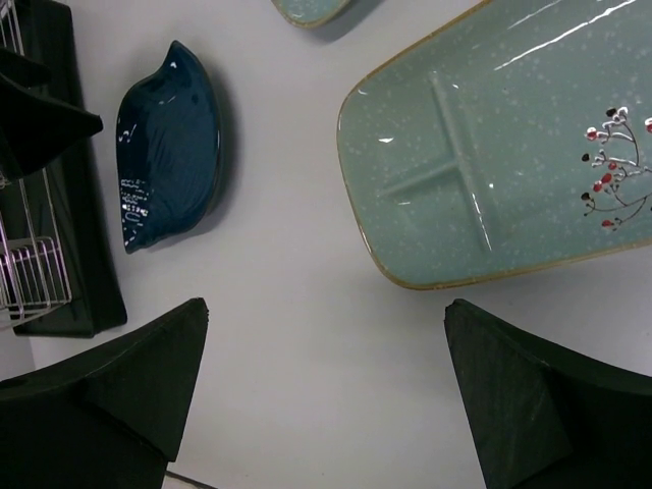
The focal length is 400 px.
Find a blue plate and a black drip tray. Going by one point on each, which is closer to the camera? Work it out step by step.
Blue plate: pixel (168, 143), depth ~ 38.3 cm
Black drip tray: pixel (87, 256), depth ~ 48.0 cm
Comparison: 38.3 < 48.0
Closer to the camera: blue plate
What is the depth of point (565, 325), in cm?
21.6
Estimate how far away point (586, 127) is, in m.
0.194
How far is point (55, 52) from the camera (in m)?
0.471
